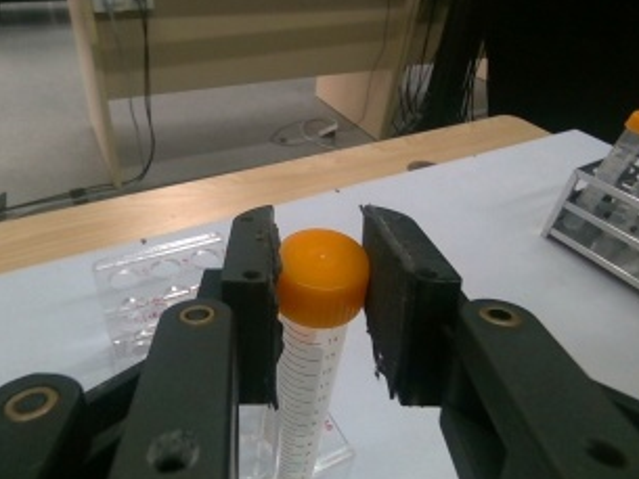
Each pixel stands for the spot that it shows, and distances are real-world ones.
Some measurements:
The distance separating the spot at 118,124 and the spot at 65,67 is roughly 3.4ft.
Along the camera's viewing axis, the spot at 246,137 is 6.6ft out.
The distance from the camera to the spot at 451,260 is 1.3ft.
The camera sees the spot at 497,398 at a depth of 0.2ft.
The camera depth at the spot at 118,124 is 6.0ft.
